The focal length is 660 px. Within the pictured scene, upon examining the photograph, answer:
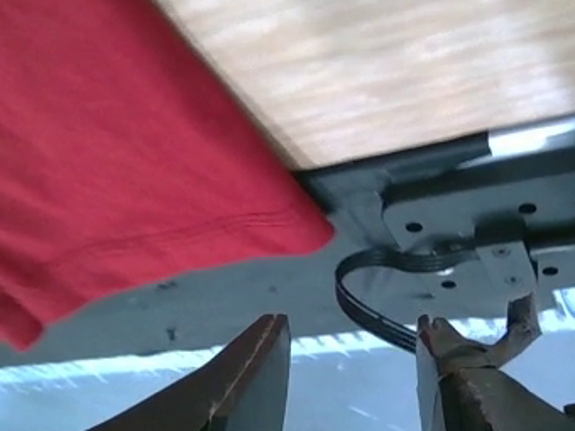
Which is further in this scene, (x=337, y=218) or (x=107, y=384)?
(x=107, y=384)

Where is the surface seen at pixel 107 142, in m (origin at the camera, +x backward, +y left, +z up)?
(-0.232, 0.060, 0.024)

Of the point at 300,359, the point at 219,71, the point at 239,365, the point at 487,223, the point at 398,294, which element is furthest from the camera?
the point at 300,359

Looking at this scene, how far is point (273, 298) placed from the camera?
0.308 m

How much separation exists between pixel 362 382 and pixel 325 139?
200 millimetres

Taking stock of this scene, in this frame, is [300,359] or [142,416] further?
[300,359]

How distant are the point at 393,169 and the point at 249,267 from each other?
91 mm

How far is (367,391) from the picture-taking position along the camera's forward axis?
384mm

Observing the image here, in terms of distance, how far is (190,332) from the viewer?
352mm

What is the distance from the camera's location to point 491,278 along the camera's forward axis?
25.9 cm

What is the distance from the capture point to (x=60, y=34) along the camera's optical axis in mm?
199

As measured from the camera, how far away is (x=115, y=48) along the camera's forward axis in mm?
198

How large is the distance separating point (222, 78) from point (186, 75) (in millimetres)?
11

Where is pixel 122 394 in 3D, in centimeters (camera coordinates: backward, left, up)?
(-44.6, 10.8, -11.9)

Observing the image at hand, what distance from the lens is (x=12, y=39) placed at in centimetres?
20.4

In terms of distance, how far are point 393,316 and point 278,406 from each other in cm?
17.7

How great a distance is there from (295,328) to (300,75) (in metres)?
0.163

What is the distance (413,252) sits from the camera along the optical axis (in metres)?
0.256

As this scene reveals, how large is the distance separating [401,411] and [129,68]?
28.6 centimetres

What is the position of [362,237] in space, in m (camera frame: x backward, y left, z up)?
(-0.257, -0.030, -0.009)

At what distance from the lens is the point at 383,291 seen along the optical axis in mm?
278

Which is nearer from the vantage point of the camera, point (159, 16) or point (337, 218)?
point (159, 16)

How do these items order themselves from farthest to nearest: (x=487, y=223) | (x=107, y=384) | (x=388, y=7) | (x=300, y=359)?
(x=107, y=384)
(x=300, y=359)
(x=487, y=223)
(x=388, y=7)
